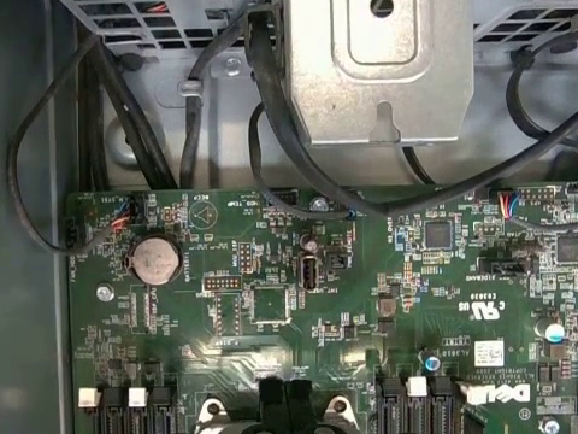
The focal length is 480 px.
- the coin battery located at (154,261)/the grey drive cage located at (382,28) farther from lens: The coin battery
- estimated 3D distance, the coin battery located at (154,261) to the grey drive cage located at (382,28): 0.129 metres
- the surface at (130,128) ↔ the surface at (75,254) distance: 0.061 metres
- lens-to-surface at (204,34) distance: 0.192 metres
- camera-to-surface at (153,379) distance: 0.206 metres
